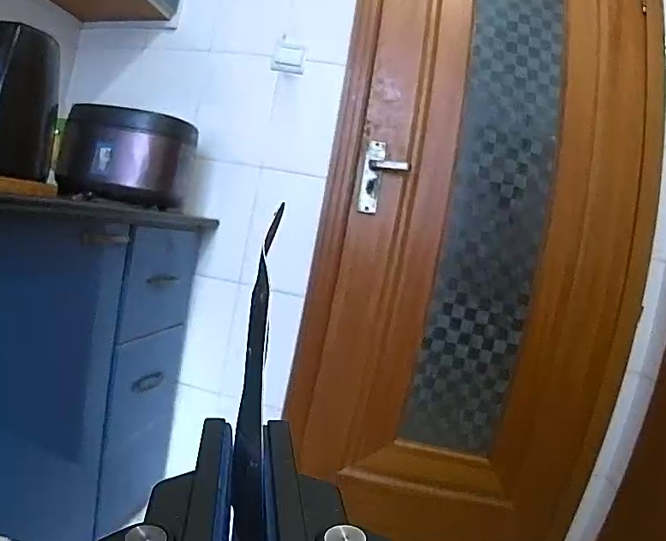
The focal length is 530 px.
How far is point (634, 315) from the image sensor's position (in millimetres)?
1220

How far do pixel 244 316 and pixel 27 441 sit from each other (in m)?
0.70

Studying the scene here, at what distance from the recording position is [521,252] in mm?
1262

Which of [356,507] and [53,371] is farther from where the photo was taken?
[356,507]

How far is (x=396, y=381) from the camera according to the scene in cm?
129.8

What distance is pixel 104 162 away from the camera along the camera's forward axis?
1003 mm

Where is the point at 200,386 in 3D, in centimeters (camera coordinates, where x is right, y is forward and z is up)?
(-34.7, 134.5, -30.6)

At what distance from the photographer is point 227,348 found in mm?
1334

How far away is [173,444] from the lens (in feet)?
4.46

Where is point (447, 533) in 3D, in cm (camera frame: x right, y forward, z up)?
(33.2, 128.8, -69.9)

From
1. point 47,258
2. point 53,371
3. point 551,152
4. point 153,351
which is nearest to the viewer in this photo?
point 47,258

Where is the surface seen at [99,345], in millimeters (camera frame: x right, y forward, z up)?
(-414, 876, -133)

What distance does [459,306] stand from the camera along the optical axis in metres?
1.28

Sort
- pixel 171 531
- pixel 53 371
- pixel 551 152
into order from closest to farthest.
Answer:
1. pixel 171 531
2. pixel 53 371
3. pixel 551 152

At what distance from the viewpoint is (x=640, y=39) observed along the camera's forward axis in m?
1.19

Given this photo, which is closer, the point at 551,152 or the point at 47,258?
the point at 47,258

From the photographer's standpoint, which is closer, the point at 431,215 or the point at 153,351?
the point at 153,351

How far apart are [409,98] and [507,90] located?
25.9 centimetres

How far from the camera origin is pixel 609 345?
123.2cm

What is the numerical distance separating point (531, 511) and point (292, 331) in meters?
0.82

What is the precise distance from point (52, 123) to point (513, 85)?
3.494 ft

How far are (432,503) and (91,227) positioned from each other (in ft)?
3.53

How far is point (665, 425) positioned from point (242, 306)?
108.3cm
